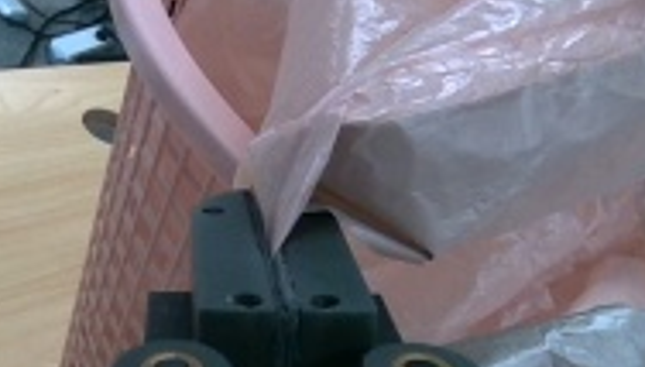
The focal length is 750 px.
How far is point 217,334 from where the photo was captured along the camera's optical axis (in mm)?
84

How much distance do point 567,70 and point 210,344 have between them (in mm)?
78

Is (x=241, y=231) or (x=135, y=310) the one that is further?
(x=135, y=310)

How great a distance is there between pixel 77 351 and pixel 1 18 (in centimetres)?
180.4

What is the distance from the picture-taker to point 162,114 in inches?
7.30

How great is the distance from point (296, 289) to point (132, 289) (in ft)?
0.49

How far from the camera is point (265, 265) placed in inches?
3.79

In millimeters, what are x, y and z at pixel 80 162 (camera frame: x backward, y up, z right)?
(-549, 16, -183)

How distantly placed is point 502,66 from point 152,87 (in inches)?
3.16

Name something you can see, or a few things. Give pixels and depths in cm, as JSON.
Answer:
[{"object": "basket", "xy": [149, 200], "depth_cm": 20.4}]

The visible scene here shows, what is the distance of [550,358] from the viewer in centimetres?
12.6

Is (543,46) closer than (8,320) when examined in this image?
Yes

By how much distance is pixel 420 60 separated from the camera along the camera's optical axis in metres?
0.13

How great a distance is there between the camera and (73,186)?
521 millimetres

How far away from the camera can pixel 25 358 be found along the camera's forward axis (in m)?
0.39

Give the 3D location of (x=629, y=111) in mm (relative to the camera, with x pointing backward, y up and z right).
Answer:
(-142, 12, 53)

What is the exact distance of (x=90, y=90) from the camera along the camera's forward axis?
0.63 meters

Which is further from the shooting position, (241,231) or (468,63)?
(468,63)
